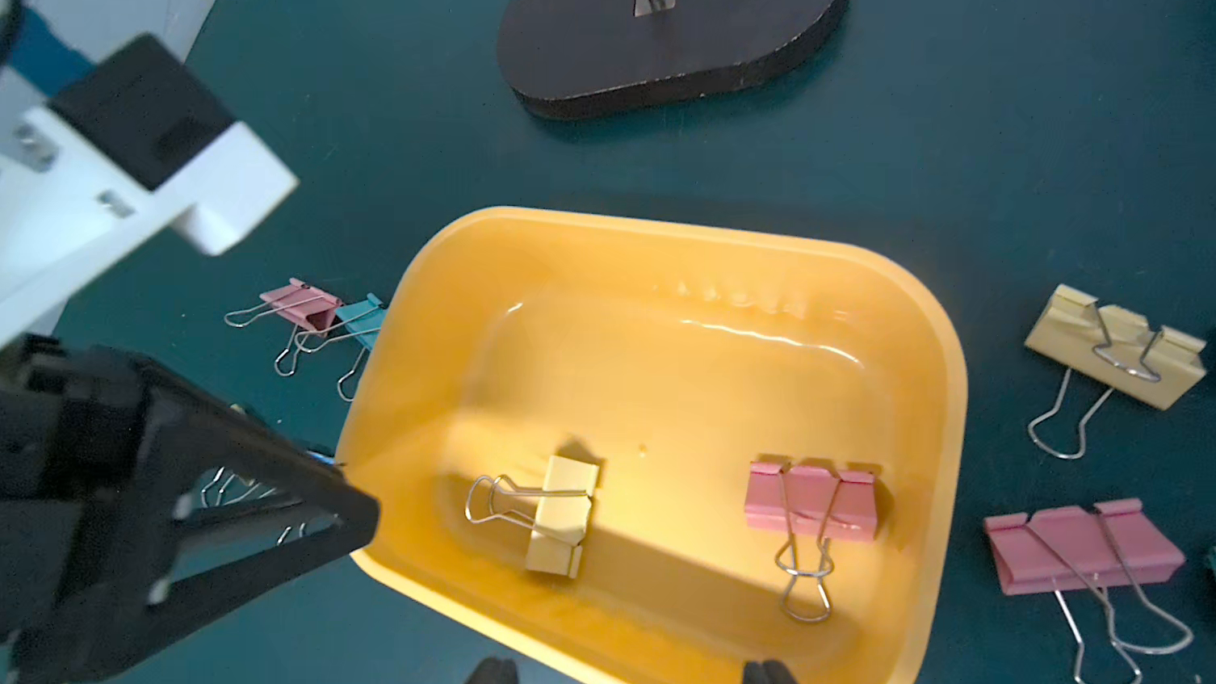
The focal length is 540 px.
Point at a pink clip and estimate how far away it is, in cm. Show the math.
Position in the image: (813, 484)
Edge pixels: (808, 535), (816, 466)
Apparent size = sqrt((816 - 808)^2 + (535 - 466)^2) = 69 px
Real size: about 2.9 cm
Depth = focal length * real size / apparent size = 540 * 2.9 / 69 = 22.7 cm
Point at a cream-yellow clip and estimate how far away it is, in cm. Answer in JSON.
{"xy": [565, 493], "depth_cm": 27.0}
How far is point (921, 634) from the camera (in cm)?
16.6
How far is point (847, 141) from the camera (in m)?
0.293
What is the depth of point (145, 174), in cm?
13.9
